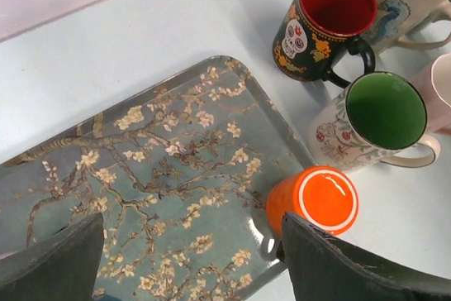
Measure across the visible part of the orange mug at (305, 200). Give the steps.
Real span ≈ 10.8 cm
Edge pixels: (268, 200), (358, 200)
Span in the image = 358 − 268 = 90 px
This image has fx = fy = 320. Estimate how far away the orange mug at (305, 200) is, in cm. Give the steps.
Distance = focal length × real span / span in the image = 320 × 10.8 / 90 = 38.4 cm
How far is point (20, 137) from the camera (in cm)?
43.6
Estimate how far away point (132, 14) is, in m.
0.496
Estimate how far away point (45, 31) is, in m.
0.473
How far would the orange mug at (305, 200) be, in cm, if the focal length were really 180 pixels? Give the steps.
Distance = focal length × real span / span in the image = 180 × 10.8 / 90 = 21.6 cm
